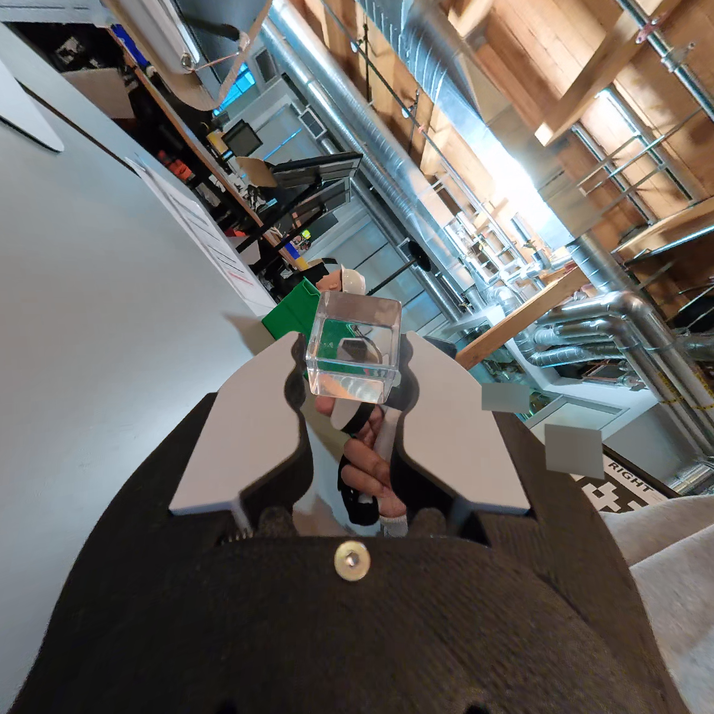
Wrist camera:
Out of the point at (x=537, y=56) and the green bin at (x=293, y=317), which one is the farther away? Return JSON.
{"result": "point at (x=537, y=56)"}

Could you estimate how far the grey table at (x=96, y=309) is from the camera? Use millimetres. Return JSON.
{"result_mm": 183}

Which is farther from the spot the photo was taken from, the point at (x=50, y=160) or the point at (x=131, y=10)? Return JSON.
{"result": "point at (x=50, y=160)"}

Compute the norm of the vector from the grey table at (x=96, y=309) to the point at (x=185, y=467). Use millimetres. Return JSON.
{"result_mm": 173}

Is it the point at (x=84, y=0) or the point at (x=185, y=467) that's closer to the camera? Return JSON.
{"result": "point at (x=185, y=467)"}

